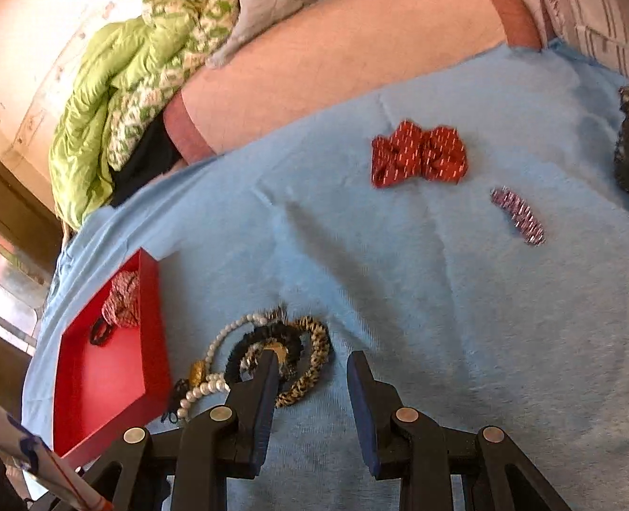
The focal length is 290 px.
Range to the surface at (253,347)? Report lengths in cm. 19.7 centimeters.
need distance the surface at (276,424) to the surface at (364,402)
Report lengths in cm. 11.1 centimeters.
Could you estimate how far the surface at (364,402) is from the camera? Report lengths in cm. 8.5 centimeters.
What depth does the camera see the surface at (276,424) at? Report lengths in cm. 16.6 centimeters.
